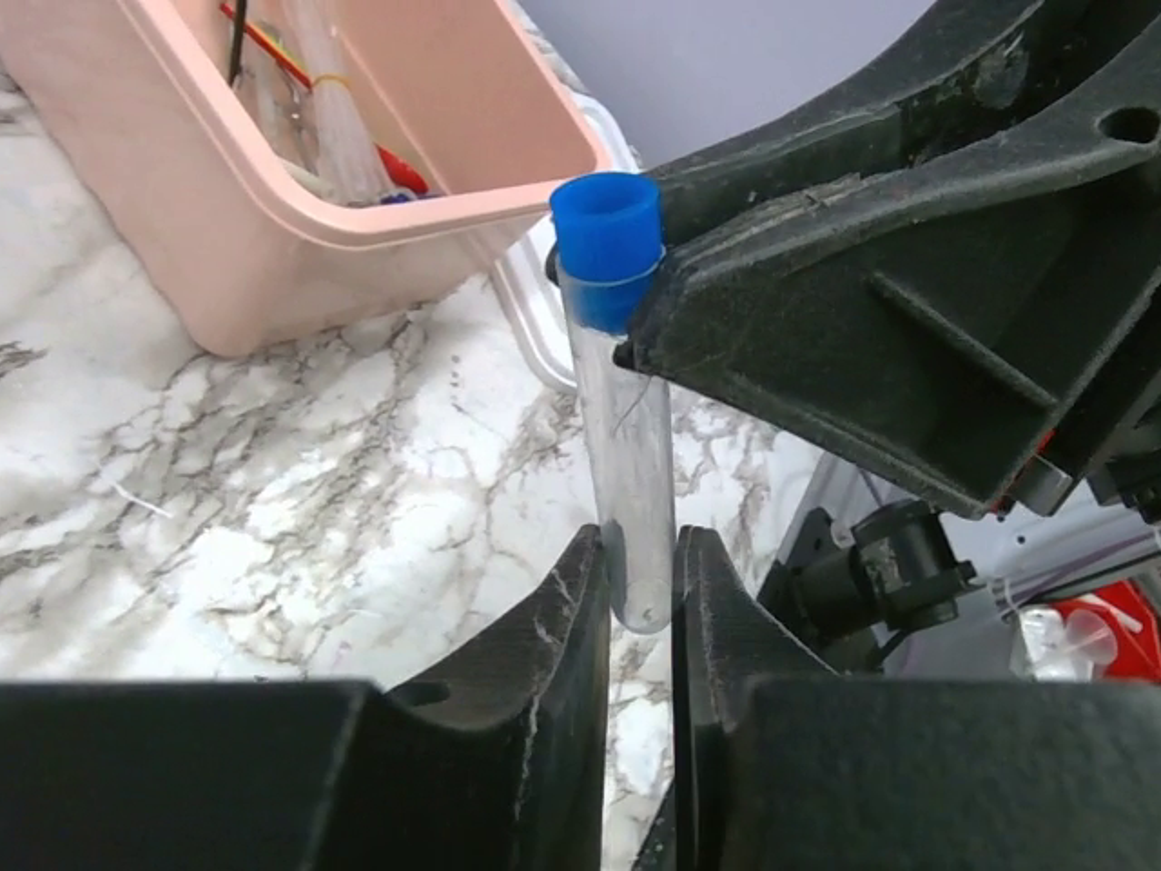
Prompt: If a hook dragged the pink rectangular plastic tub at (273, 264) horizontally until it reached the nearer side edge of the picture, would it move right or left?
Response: Left.

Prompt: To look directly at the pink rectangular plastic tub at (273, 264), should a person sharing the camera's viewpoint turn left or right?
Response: Left.

